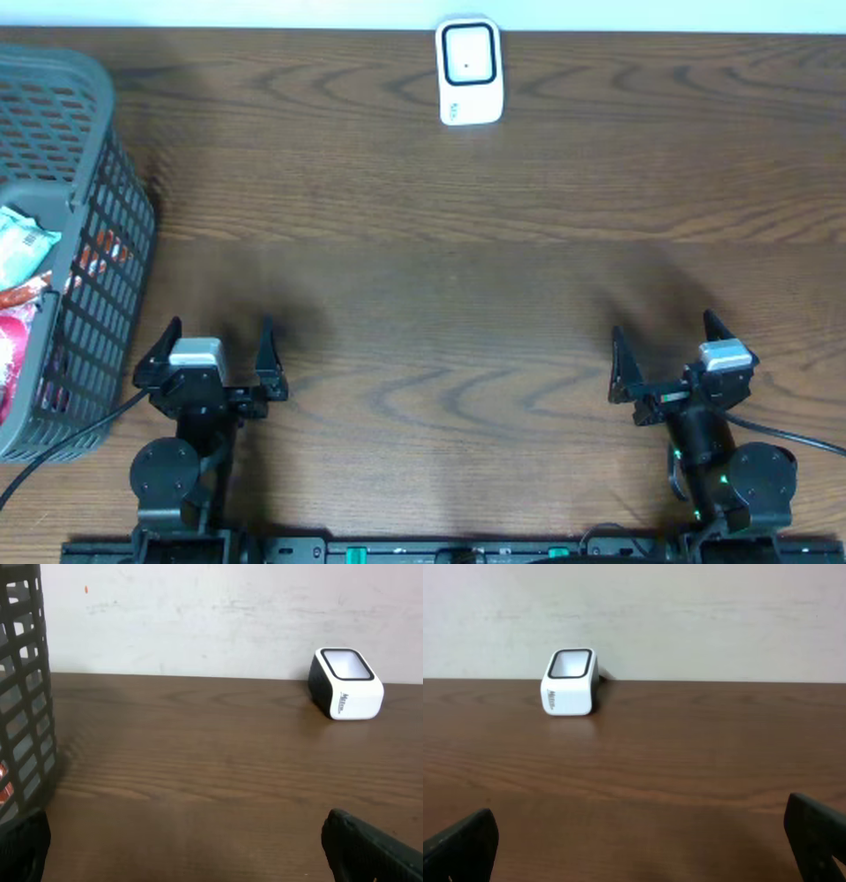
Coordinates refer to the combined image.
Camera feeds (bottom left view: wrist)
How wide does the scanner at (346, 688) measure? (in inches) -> 4.7 inches, roughly.
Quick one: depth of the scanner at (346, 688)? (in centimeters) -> 44.6 centimeters from the camera.
